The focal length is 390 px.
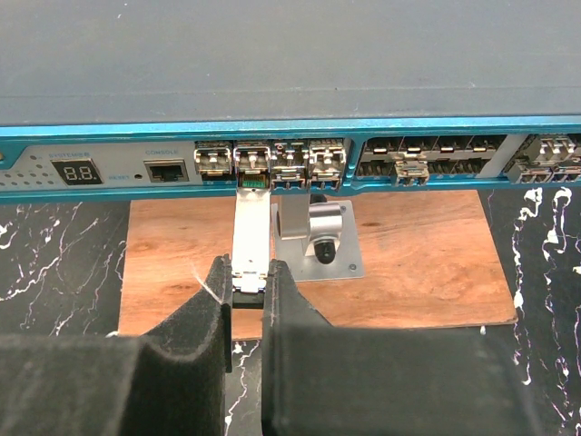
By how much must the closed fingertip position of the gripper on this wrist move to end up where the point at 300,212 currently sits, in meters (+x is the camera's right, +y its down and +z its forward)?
(0.023, -0.025, 0.231)

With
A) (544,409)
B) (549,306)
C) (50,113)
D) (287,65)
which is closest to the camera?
(50,113)

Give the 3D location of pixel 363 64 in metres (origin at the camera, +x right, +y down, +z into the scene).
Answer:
(0.030, -0.064, 0.166)

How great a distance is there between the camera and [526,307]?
46.6 centimetres

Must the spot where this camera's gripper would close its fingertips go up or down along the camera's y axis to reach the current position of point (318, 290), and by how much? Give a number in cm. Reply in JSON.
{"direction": "down", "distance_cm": 6.1}

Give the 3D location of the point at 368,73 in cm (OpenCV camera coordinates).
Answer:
(3.2, -5.9, 16.3)

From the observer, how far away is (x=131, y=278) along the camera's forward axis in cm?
42.8

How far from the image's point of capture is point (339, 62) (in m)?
0.166

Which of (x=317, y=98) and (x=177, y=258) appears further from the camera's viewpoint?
(x=177, y=258)

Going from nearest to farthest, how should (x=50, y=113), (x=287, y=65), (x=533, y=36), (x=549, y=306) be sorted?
(x=50, y=113) → (x=287, y=65) → (x=533, y=36) → (x=549, y=306)

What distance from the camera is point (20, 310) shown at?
1.355 feet

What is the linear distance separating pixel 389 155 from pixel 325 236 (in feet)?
0.818

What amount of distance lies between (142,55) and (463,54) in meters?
0.137

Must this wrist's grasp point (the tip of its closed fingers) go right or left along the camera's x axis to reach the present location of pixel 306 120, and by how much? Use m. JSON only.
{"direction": "right", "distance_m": 0.019}

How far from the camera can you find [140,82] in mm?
152

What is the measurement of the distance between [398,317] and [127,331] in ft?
0.957

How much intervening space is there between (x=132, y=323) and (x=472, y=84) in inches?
15.01

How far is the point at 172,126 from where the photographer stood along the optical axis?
14.0 centimetres

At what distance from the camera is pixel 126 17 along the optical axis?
0.175 metres

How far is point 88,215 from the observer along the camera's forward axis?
0.468m

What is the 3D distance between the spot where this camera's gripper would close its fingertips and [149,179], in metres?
0.061

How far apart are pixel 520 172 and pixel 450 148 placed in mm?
33

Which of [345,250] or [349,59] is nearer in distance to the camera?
[349,59]

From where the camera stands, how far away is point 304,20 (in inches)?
7.14

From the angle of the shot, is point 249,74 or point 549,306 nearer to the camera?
point 249,74

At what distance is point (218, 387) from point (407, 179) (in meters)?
0.131

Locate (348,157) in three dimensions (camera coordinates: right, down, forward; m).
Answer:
(0.024, -0.025, 0.163)
